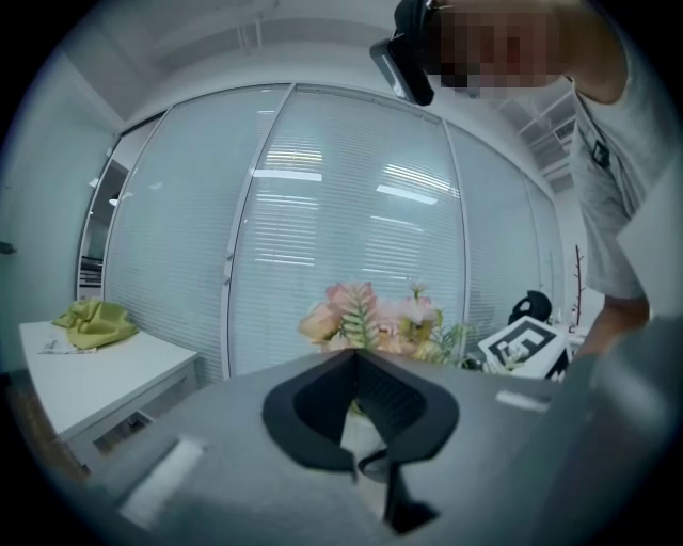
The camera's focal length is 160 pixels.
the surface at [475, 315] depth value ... 780mm
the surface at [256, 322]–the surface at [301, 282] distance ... 256mm
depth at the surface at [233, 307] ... 581mm
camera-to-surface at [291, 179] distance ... 664mm
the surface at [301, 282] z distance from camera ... 642mm
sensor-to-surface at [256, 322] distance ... 598mm
